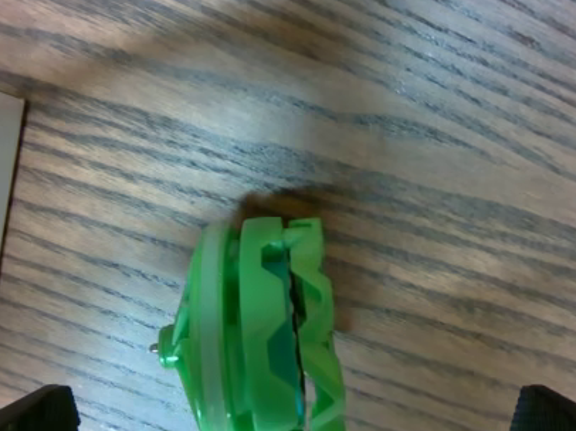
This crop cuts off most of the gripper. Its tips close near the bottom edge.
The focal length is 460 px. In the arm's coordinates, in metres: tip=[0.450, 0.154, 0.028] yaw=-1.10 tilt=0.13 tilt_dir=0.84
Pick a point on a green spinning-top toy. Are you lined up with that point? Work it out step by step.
Green spinning-top toy: at (261, 343)
Going straight down, the gripper lands at: (287, 412)
Error right in the picture ≈ -0.003 m
Error up in the picture ≈ 0.025 m
Picture right, in the arm's axes = (cos(yaw), sin(yaw)) = (cos(-1.10), sin(-1.10)) = (0.454, -0.891)
Picture up, in the arm's axes = (-sin(yaw), cos(yaw)) = (0.891, 0.454)
Move = error right × picture right + error up × picture up = -0.003 × (0.454, -0.891) + 0.025 × (0.891, 0.454) = (0.021, 0.014) m
Goal = tip + move = (0.450, 0.154) + (0.021, 0.014) = (0.471, 0.168) m
Distance to move = √(0.021² + 0.014²) = 0.025 m
Lined up (within 0.02 m)? 0.025 ≥ 0.02, so no
